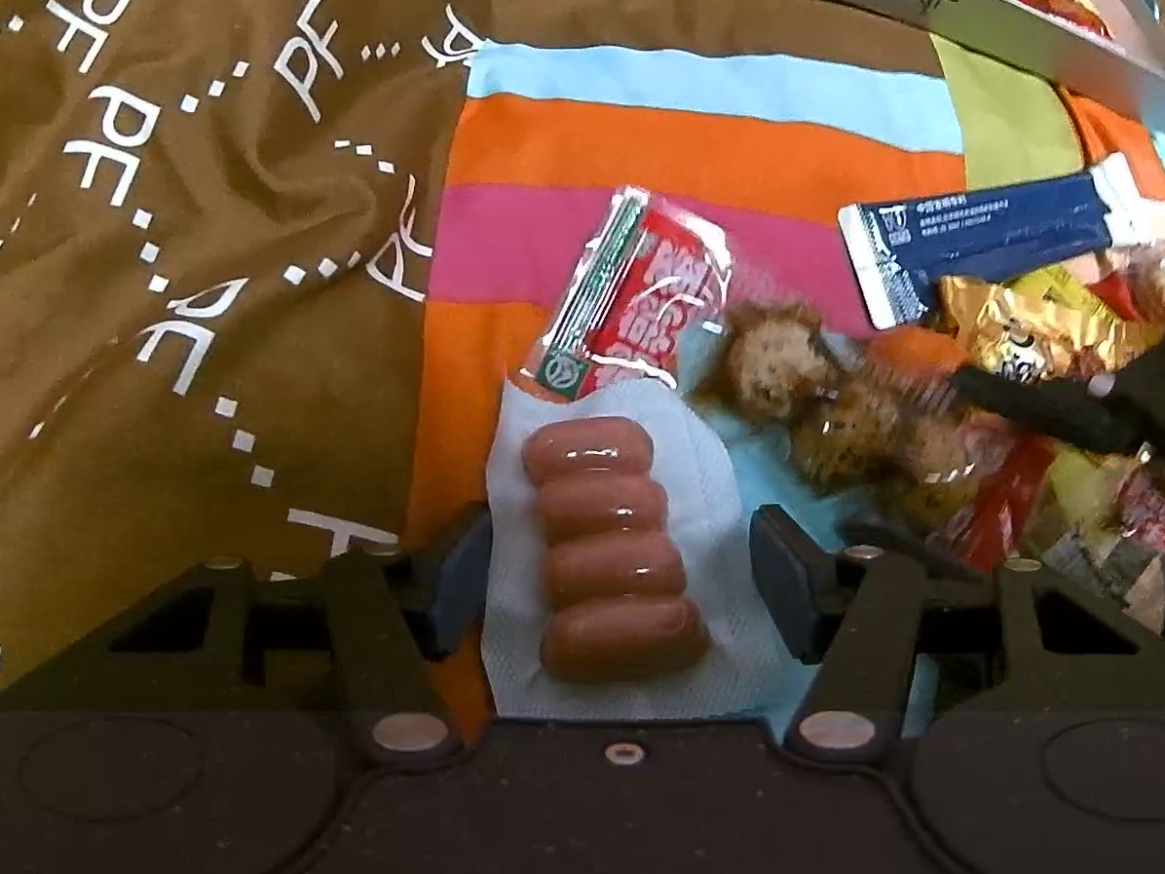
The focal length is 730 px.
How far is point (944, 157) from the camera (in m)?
0.268
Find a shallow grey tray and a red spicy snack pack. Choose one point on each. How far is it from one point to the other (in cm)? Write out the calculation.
Shallow grey tray: pixel (1139, 77), depth ≈ 28.6 cm
Red spicy snack pack: pixel (657, 270), depth ≈ 20.7 cm
Offset across the image ≈ 27.8 cm
Depth offset = 28.6 - 20.7 = 7.9 cm
Total distance = √(offset across the image² + depth offset²) = √(27.8² + 7.9²) = 28.9 cm
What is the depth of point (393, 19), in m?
0.216
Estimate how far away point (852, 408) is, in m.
0.185
